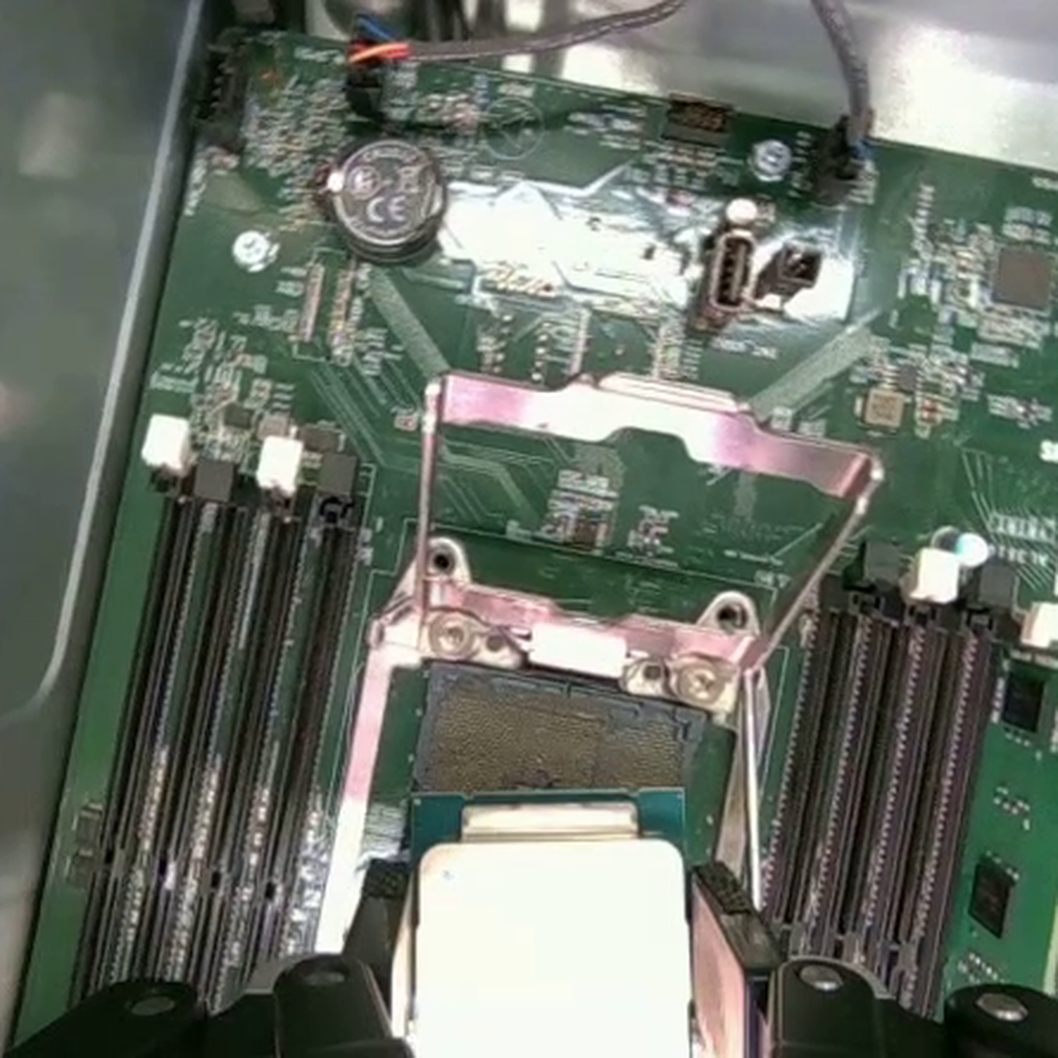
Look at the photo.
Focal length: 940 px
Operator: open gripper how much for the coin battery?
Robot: 2 cm.
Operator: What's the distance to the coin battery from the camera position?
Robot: 18 cm.
